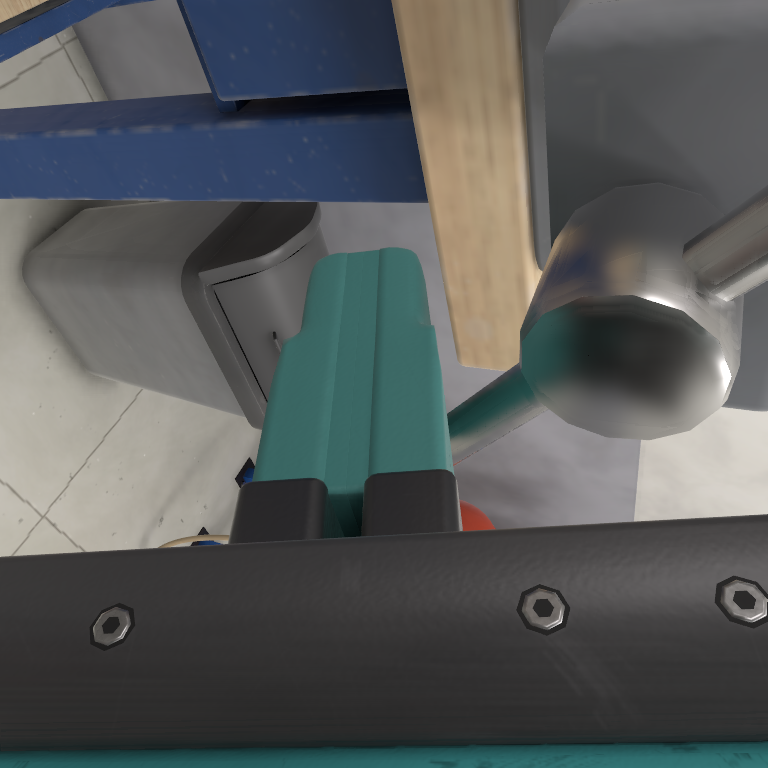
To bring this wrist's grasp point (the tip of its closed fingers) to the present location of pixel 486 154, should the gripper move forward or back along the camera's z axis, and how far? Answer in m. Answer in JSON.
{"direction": "forward", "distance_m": 0.081}

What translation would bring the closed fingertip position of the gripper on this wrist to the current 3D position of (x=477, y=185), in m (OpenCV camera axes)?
(0.033, -0.056, 0.091)

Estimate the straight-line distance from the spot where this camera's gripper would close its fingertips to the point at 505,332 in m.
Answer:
0.14

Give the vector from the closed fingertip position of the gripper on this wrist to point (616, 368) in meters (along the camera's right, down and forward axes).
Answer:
(0.033, 0.010, -0.041)

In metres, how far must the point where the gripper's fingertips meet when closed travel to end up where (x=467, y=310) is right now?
0.14

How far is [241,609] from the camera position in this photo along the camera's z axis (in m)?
0.07

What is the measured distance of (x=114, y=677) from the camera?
62 millimetres

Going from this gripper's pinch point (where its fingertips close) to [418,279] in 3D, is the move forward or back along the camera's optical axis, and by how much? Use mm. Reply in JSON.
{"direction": "back", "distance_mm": 21}

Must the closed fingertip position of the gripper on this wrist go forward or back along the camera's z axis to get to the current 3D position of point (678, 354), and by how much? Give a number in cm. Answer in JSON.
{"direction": "back", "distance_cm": 4.7}

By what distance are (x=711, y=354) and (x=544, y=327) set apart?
0.02m

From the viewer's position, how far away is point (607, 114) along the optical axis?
97 mm

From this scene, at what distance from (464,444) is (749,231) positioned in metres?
0.06

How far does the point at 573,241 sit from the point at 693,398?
1.12 inches

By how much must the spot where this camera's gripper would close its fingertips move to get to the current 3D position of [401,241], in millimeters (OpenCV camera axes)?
(30, -228, 956)

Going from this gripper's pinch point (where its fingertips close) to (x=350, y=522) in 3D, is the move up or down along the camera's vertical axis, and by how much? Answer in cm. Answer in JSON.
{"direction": "down", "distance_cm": 3.0}

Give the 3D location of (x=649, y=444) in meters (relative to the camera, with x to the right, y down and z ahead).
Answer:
(0.495, 0.113, 1.204)

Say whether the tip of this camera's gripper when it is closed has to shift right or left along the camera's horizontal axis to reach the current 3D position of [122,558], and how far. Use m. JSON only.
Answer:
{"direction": "left", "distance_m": 0.028}

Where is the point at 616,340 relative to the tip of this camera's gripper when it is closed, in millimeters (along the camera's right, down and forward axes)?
(32, 6, -44)

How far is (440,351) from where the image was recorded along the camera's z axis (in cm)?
124.0

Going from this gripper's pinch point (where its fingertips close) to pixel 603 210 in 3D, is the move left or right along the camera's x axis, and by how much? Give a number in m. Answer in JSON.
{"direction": "right", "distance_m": 0.034}
